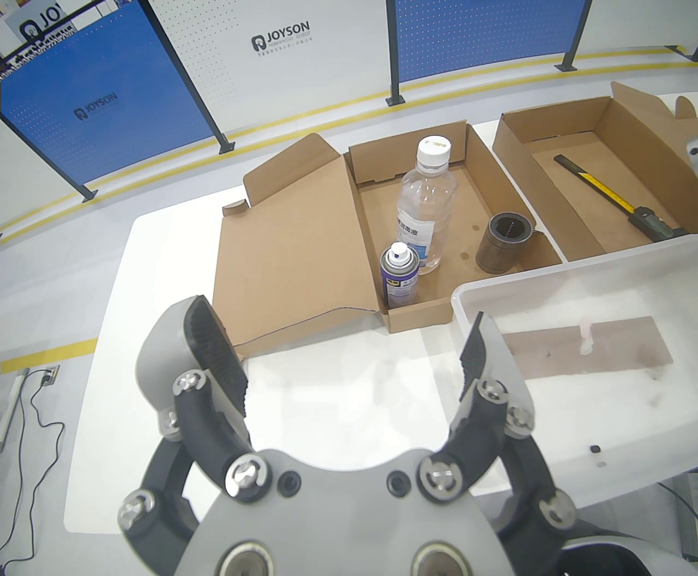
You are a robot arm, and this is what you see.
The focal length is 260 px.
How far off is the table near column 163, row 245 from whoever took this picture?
20.9 in.
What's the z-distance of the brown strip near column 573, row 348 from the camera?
12.0 in.
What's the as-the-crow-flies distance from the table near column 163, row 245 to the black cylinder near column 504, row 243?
24.1 in.
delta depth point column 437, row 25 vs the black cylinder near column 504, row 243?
55.7 in.
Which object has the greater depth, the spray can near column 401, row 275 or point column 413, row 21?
Point column 413, row 21.
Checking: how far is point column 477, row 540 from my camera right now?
1.9 in.
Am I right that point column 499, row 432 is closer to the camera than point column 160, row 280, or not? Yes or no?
Yes.
